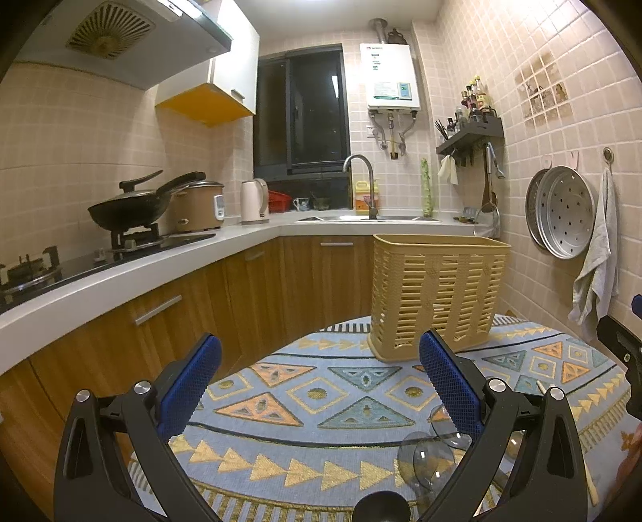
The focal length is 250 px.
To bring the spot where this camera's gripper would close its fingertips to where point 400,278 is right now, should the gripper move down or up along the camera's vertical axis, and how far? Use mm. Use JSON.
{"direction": "up", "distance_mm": 23}

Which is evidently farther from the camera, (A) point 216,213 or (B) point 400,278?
(A) point 216,213

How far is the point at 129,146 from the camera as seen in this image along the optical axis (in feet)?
2.476

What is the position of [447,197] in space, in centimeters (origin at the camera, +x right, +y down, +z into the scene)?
(77.2, -41.8, 132.0)

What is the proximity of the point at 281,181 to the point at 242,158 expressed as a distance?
32.7 centimetres

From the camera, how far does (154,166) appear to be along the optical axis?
3.089 feet

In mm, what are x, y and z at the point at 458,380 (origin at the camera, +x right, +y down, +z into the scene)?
(47, 39, 68)

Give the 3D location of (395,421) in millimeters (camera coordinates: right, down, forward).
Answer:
(69, 142, 187)

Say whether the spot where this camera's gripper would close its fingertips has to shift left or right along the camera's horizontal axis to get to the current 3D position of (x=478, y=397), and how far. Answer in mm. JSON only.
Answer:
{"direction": "right", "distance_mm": 49}

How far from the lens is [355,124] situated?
4.759ft

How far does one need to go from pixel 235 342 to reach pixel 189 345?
23.5cm

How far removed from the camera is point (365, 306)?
1138 mm

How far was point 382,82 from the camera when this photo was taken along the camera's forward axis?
1.219 meters

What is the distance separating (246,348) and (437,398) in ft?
2.407

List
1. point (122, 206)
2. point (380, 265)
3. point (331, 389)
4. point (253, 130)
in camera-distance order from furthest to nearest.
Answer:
1. point (253, 130)
2. point (122, 206)
3. point (380, 265)
4. point (331, 389)

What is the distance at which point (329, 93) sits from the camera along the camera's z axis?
1463mm

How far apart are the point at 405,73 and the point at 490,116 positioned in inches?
30.13

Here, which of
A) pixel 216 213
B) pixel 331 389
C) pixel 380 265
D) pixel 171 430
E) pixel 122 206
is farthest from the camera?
pixel 216 213

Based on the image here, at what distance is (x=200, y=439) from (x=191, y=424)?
0.86 inches

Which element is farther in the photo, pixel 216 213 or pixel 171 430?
pixel 216 213

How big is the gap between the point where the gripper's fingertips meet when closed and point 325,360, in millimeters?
176

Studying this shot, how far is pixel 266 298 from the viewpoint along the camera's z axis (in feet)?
3.298

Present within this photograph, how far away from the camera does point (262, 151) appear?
1.663 m

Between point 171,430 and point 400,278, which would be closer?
point 171,430

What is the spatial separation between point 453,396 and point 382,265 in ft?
0.677

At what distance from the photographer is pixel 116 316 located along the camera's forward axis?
0.997 ft

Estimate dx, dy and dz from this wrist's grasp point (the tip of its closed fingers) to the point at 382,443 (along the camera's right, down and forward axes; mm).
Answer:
(52, 114, 34)
